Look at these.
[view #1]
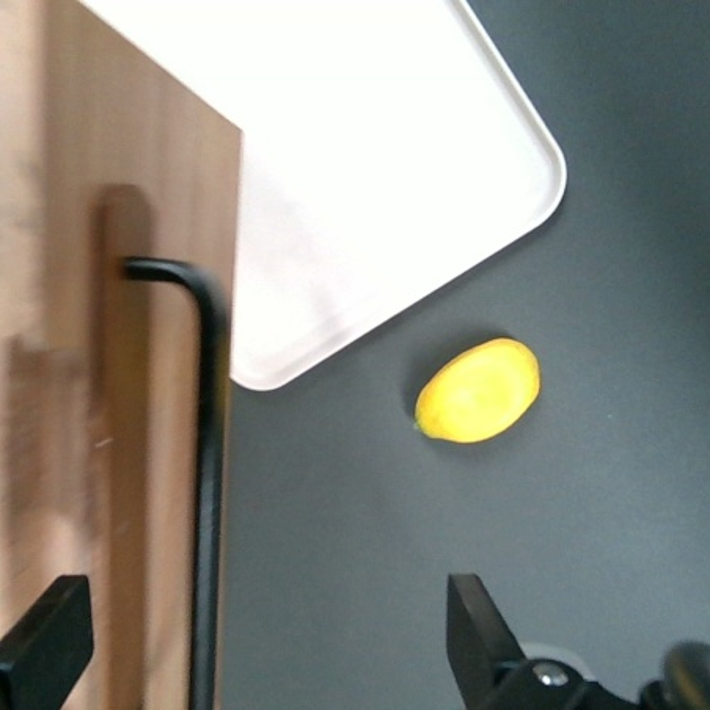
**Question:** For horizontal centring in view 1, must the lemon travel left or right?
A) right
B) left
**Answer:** B) left

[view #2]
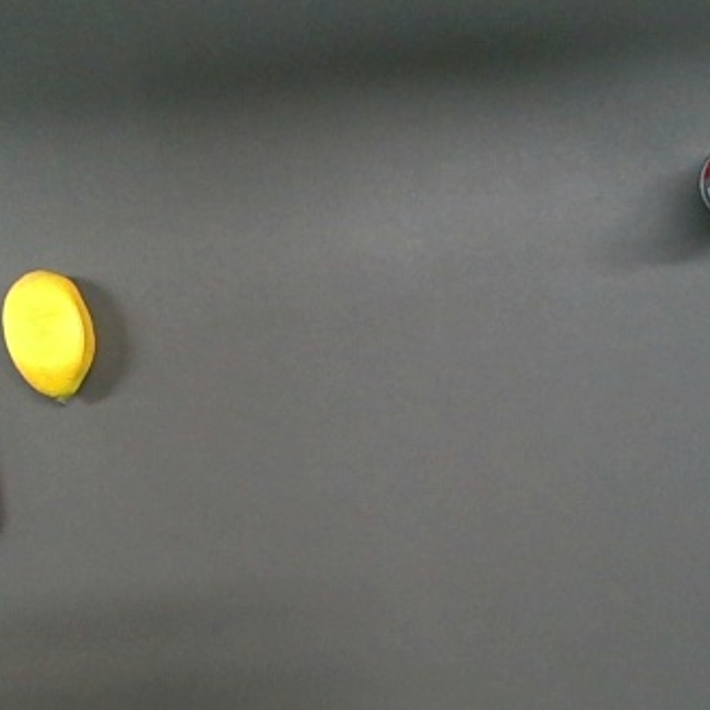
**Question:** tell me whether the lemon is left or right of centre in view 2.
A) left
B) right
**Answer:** A) left

